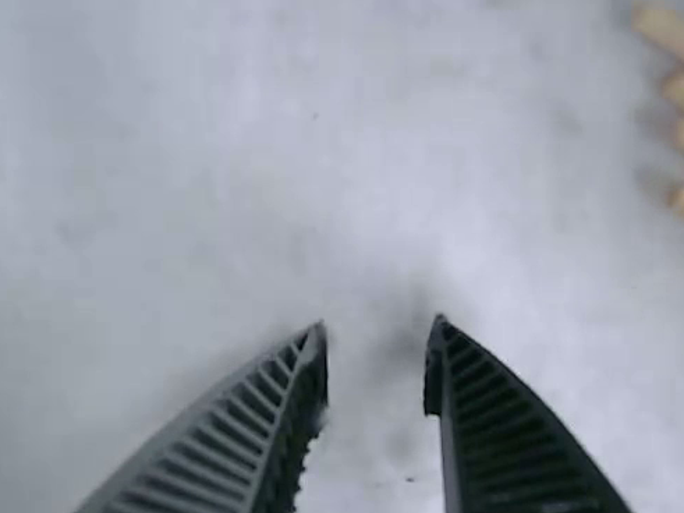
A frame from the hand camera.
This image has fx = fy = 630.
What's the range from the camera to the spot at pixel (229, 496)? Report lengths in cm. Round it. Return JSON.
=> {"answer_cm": 9}
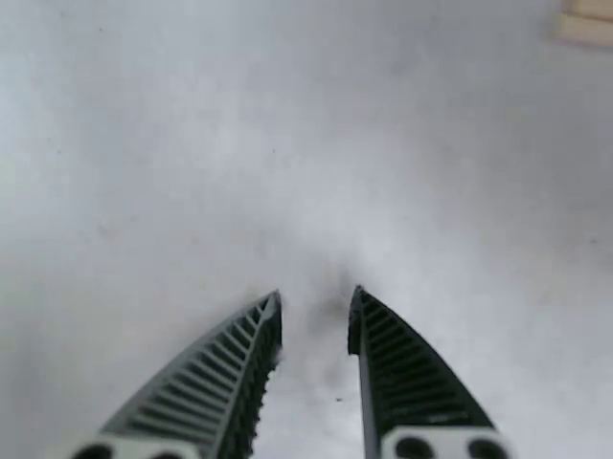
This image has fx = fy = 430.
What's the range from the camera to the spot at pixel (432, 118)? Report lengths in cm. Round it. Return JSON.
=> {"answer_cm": 13}
